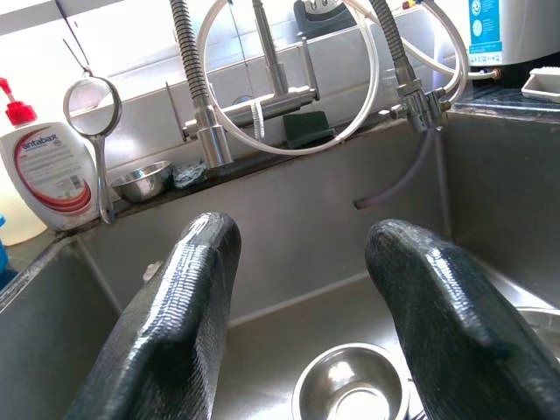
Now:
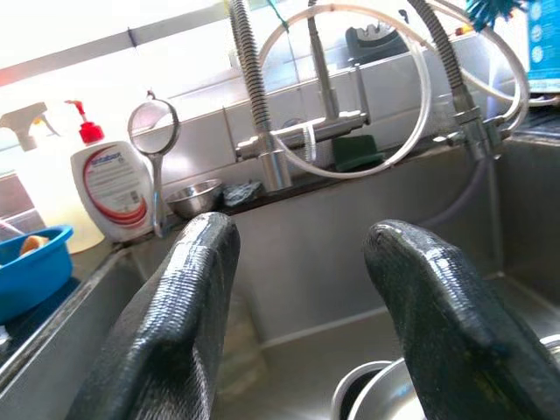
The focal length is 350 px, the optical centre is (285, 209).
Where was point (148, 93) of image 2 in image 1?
[84, 69]
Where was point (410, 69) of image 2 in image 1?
[359, 43]
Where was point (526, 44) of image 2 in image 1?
[468, 17]
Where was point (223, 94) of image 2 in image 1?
[168, 72]
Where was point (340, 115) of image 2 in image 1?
[289, 90]
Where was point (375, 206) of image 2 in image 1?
[328, 182]
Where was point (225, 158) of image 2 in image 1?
[173, 139]
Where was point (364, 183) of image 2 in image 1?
[316, 159]
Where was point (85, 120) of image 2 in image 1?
[12, 99]
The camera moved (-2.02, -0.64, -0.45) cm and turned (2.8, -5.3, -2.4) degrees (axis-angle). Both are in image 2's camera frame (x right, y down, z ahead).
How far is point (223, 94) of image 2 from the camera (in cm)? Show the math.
In image 1: (168, 72)
Lens distortion: small
With the camera's turn undone = (168, 72) rotated by (-2.8, 5.3, 2.4) degrees = (210, 91)
Disparity in x = 210 - 223 = -13 px
Pixels from centre = 210 - 285 = -75 px
Depth = (focal length * move right - pixels from centre * move ahead) / disparity = (350 * (-2.02) - (-75) * (-0.45)) / (-13) = (-707 - 33.75) / (-13) = -740.75 / (-13) = 57.0 cm
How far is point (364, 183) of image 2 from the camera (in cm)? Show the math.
In image 1: (316, 159)
Lens distortion: small
With the camera's turn undone = (316, 159) rotated by (-2.8, 5.3, 2.4) degrees = (350, 178)
Disparity in x = 350 - 364 = -14 px
Pixels from centre = 350 - 285 = 65 px
Depth = (focal length * move right - pixels from centre * move ahead) / disparity = (350 * (-2.02) - 65 * (-0.45)) / (-14) = (-707 - (-29.25)) / (-14) = -677.75 / (-14) = 48.4 cm
